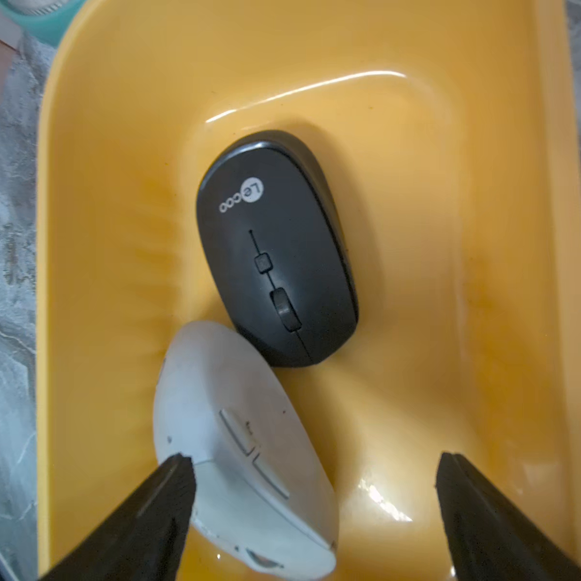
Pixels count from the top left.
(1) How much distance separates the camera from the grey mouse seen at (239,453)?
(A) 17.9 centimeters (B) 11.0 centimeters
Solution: B
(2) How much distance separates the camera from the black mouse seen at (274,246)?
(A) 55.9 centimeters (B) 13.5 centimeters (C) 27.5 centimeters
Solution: B
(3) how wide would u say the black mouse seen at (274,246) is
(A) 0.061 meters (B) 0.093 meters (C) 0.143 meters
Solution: A
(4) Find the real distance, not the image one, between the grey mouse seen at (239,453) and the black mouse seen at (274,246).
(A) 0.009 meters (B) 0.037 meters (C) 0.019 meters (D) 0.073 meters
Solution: D
